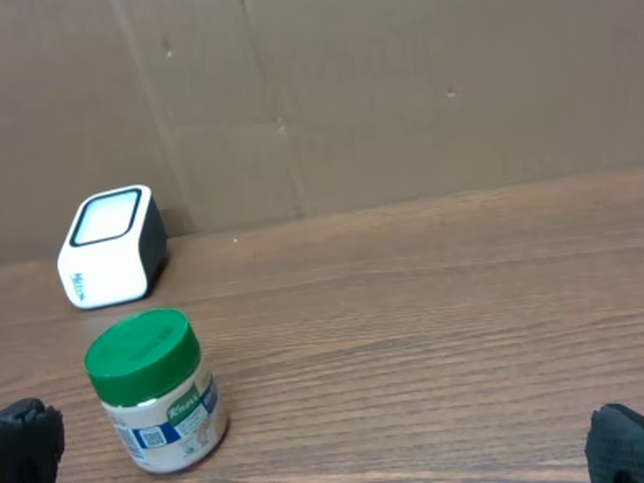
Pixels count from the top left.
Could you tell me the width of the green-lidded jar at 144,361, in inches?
2.5

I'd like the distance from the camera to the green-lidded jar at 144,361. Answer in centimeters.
30.5

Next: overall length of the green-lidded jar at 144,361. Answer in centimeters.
10.1

